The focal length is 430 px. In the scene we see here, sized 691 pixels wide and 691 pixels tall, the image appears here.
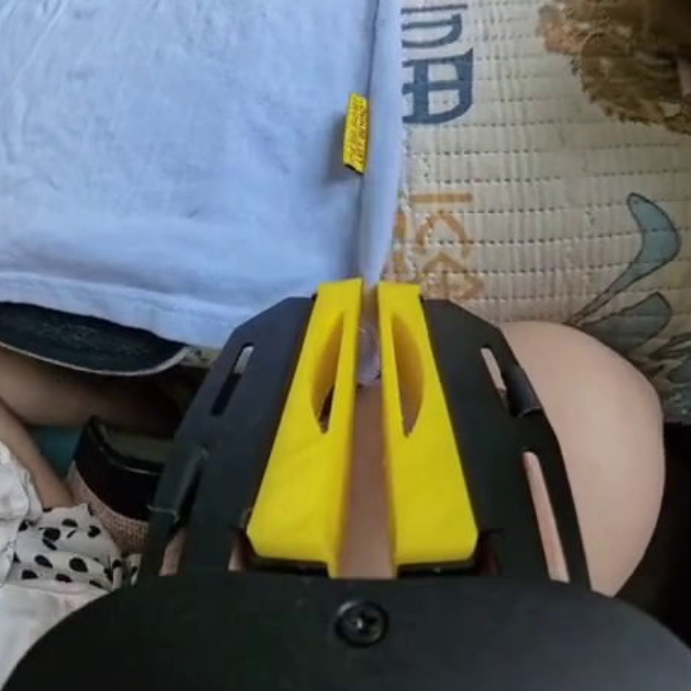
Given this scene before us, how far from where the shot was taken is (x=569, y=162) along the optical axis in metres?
0.164

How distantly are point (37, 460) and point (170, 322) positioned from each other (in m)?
0.356

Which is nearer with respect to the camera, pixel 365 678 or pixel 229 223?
pixel 365 678

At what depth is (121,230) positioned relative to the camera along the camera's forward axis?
0.203 meters

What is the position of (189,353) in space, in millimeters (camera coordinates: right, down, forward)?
(-77, 5, 205)

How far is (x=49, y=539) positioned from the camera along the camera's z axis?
11.11 inches

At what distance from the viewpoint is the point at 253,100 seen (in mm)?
198

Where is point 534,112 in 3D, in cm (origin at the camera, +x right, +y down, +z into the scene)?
(8.8, -10.6, 16.7)

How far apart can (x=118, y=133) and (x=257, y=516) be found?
0.241 m

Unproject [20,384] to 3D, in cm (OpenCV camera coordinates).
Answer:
(-40.3, 5.9, 44.6)

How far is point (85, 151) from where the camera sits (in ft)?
0.713

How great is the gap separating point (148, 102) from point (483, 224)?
202 millimetres

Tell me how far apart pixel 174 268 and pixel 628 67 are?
248 mm

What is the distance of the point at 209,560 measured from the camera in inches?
2.39

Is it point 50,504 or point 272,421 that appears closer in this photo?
point 272,421

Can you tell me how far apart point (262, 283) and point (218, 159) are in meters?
0.071

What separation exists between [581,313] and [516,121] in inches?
3.81

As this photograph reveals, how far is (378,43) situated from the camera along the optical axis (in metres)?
0.182

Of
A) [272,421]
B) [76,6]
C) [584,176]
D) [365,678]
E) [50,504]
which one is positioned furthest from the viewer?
[50,504]

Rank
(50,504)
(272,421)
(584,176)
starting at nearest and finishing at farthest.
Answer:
1. (272,421)
2. (584,176)
3. (50,504)

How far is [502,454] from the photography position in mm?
73

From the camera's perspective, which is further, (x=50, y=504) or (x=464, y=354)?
(x=50, y=504)

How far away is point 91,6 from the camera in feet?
0.799
